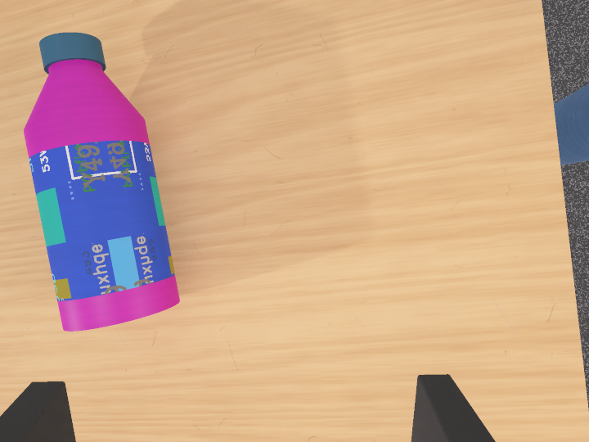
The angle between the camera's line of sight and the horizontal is 76°.
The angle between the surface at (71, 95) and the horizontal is 39°.
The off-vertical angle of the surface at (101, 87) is 22°.
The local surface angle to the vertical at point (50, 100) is 60°.
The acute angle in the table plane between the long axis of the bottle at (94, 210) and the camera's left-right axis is 79°.
